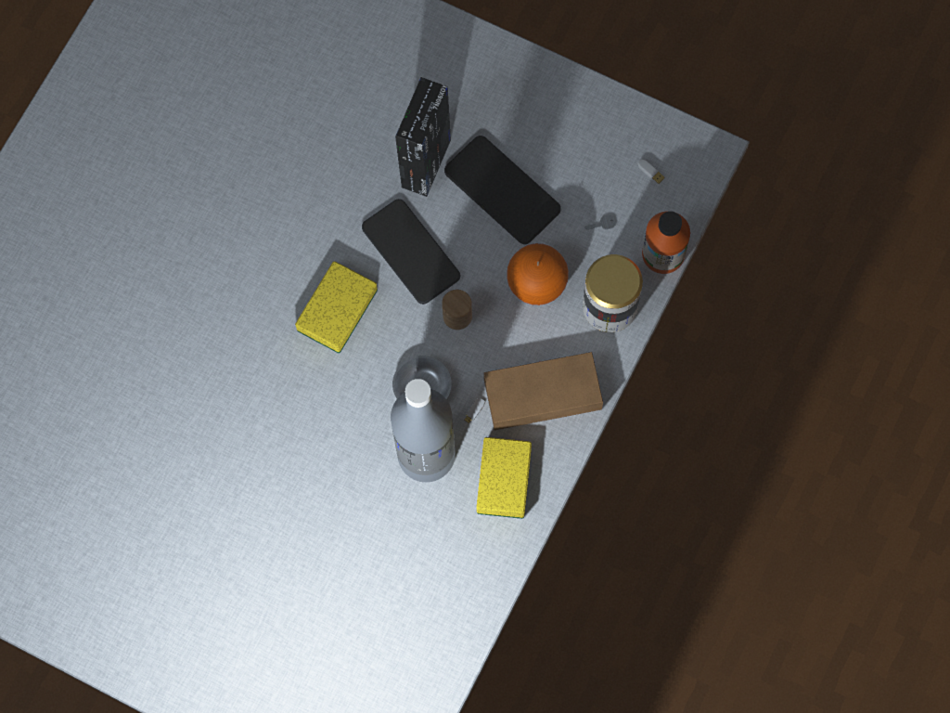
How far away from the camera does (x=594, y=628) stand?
352.1cm

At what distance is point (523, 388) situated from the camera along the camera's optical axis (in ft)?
9.007

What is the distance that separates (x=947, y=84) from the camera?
3802 millimetres

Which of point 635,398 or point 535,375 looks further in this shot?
point 635,398

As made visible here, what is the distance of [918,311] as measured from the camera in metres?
3.677

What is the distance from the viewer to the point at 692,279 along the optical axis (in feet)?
12.135

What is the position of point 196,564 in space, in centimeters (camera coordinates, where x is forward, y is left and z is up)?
(272.1, 36.1, -27.0)

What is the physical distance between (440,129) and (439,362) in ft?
1.010

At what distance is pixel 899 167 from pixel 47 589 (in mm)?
1792

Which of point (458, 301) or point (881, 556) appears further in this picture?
point (881, 556)

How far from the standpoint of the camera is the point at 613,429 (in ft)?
11.881

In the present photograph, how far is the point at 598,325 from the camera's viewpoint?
109.66 inches

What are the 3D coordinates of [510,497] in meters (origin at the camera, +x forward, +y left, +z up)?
(2.708, -0.046, -0.181)

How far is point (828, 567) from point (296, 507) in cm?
116.8

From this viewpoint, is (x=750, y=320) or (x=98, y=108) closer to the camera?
(x=98, y=108)

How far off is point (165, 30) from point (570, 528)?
3.756 feet

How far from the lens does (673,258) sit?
9.099 ft
